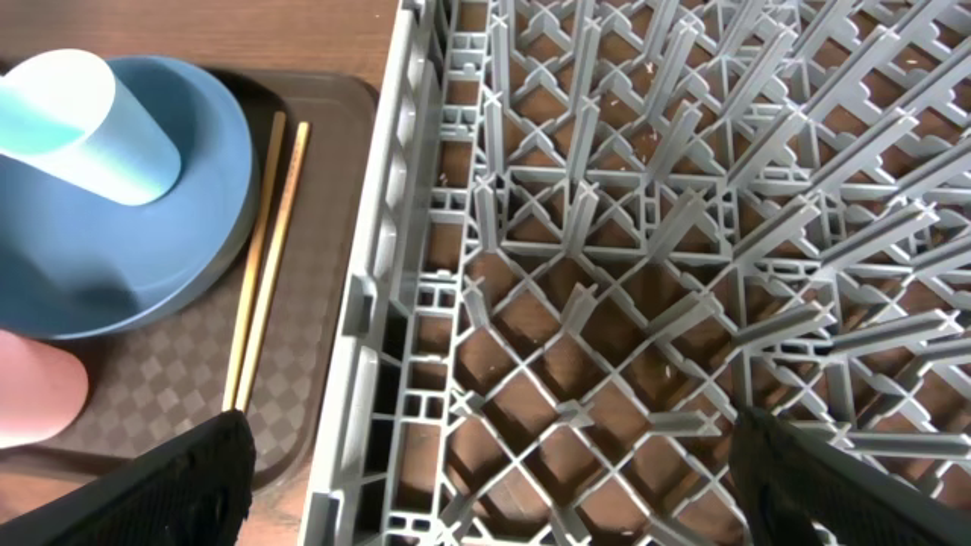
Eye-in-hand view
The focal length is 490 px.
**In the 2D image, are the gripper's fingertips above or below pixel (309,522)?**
In the 2D image, the gripper's fingertips are above pixel (309,522).

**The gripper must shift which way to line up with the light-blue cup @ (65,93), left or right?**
Left, judging by the image.

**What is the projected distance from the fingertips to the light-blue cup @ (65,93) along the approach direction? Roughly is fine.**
10in.

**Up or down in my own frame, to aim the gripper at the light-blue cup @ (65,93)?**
It's up.

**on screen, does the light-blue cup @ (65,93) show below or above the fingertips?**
In the shot, the light-blue cup @ (65,93) is above the fingertips.

